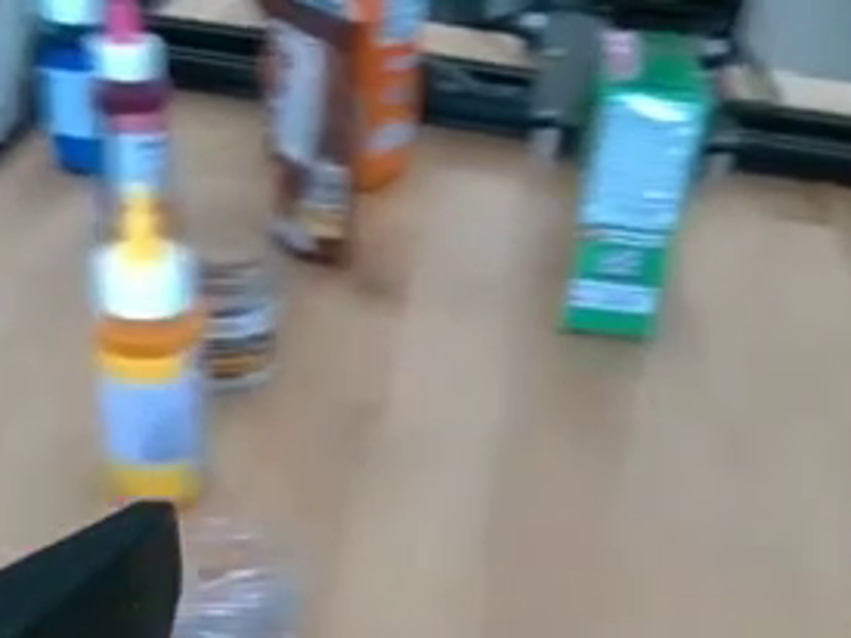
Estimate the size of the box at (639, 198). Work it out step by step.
Real size ≈ 13.1 cm
Opposite edges: (620, 334), (662, 37)
Size in pixels = √((662 - 620)² + (334 - 37)²) = 300 px
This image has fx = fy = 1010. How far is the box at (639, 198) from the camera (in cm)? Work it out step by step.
Distance = focal length · real size / size in pixels = 1010 · 13.1 / 300 = 44.1 cm
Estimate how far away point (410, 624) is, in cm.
33.0
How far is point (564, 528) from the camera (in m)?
0.371
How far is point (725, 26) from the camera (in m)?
0.580
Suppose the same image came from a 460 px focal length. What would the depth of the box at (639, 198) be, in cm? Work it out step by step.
Distance = focal length · real size / size in pixels = 460 · 13.1 / 300 = 20.1 cm
